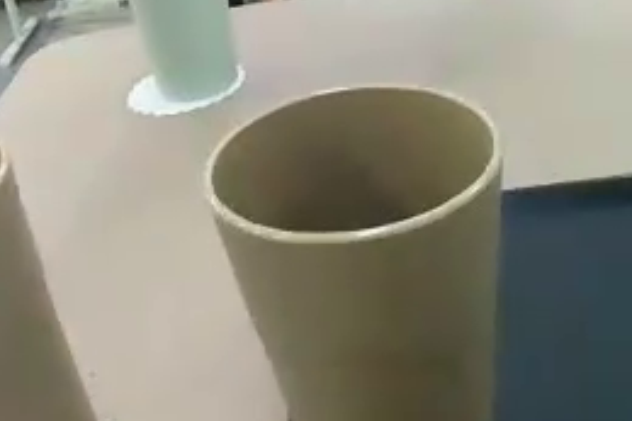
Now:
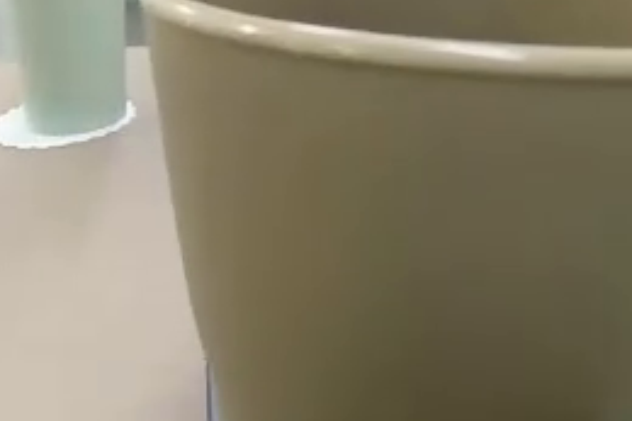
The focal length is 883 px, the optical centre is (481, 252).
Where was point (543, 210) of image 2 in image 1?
[336, 284]
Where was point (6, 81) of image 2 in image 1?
[136, 52]
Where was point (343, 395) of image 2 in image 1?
[290, 340]
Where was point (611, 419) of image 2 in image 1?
[392, 349]
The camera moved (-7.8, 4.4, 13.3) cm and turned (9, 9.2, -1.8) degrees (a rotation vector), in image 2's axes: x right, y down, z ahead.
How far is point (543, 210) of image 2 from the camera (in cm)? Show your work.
Match in image 1: (336, 284)
Lens distortion: small
With the camera's turn undone = (336, 284) rotated by (-9, -9.2, 1.8) degrees = (177, 422)
Disparity in x = 177 - 543 = -366 px
Pixels from centre = 177 - 481 = -304 px
Depth = (focal length · move right - pixels from centre · move ahead) / disparity = (883 · (-7.8) - (-304) · 13.3) / (-366) = (-6887.4 - (-4043.2)) / (-366) = -2844.2 / (-366) = 7.8 cm
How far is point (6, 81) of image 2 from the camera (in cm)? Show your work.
Match in image 1: (136, 52)
Lens distortion: too large to triangulate
Depth by eye ≈ 57.6 cm
